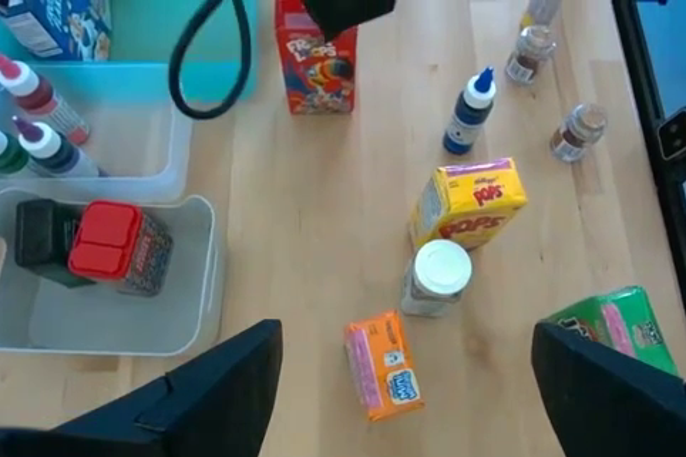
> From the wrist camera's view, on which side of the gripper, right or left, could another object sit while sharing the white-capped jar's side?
right
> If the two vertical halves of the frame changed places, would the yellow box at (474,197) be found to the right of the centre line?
no
